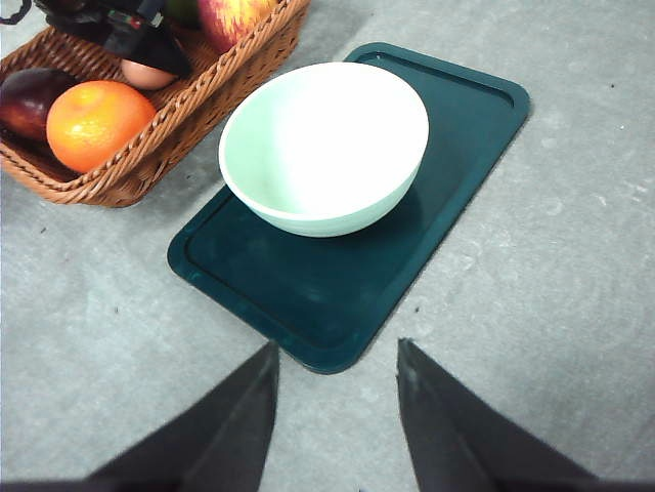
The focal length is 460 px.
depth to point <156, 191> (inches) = 14.8
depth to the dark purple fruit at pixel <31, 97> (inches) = 13.9
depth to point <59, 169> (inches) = 14.4
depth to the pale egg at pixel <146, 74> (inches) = 15.5
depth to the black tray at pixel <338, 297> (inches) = 11.7
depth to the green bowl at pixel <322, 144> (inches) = 13.7
